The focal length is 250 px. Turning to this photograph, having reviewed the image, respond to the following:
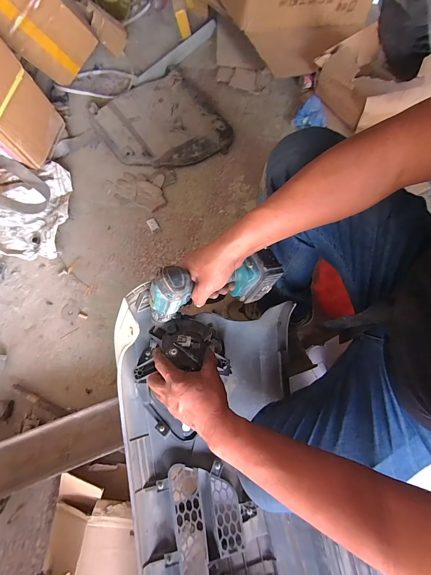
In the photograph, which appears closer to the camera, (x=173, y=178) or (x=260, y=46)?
(x=173, y=178)

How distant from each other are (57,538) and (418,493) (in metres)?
0.76

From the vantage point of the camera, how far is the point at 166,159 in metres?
0.98

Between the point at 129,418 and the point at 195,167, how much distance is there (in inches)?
34.65

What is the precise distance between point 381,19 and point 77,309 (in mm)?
1541

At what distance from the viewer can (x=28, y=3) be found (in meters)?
0.84

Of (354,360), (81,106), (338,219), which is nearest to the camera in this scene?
(338,219)

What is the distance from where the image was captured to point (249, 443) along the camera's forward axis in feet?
1.17

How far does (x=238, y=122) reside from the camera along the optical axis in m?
1.06

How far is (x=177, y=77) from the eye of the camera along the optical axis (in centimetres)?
109.3

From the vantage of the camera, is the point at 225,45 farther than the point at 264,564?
Yes

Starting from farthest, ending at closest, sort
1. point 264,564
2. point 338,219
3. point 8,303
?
point 8,303 > point 264,564 > point 338,219

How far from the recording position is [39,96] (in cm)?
92.5

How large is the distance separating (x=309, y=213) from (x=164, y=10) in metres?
1.65

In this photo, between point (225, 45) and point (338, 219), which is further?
point (225, 45)

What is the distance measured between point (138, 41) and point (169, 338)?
1531mm

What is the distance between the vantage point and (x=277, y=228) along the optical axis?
14.73 inches

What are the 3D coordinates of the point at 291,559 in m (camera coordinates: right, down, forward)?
(0.172, 0.615, 0.575)

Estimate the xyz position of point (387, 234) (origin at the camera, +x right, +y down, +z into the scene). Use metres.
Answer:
(0.284, -0.087, 0.418)

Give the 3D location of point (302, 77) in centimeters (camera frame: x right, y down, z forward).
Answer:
(36.9, -88.9, 107.6)

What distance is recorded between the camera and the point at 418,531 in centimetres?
25.2

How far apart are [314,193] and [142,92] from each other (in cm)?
109.3

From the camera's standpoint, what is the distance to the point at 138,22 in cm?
127.0
